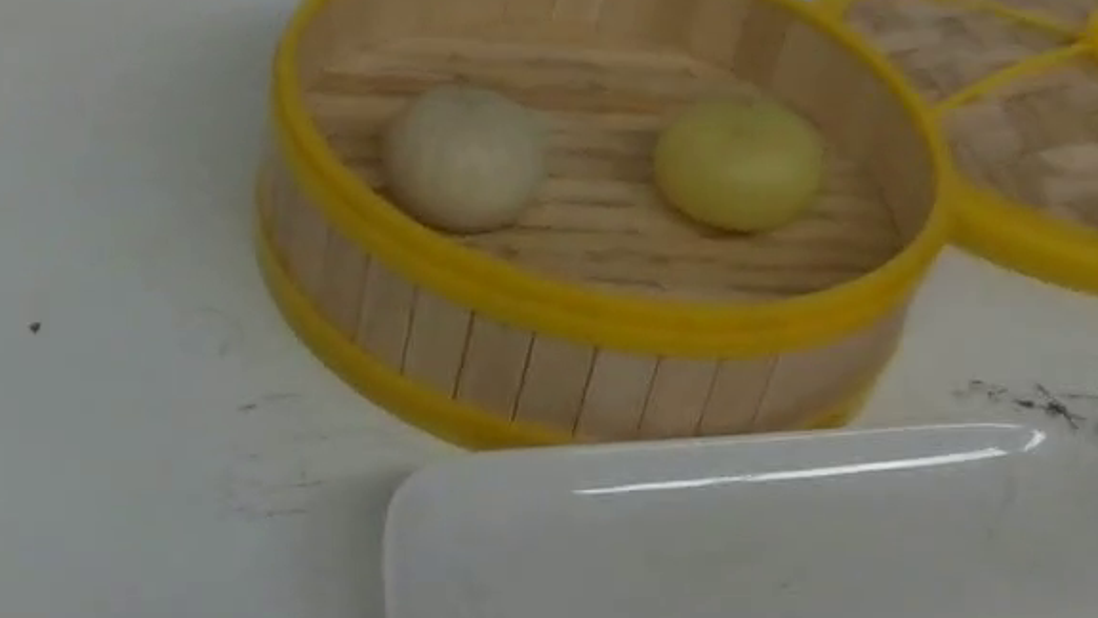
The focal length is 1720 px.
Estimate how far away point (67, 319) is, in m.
0.539
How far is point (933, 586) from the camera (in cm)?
49.9
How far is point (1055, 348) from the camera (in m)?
0.603
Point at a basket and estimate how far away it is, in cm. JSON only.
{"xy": [601, 325], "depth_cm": 48.4}
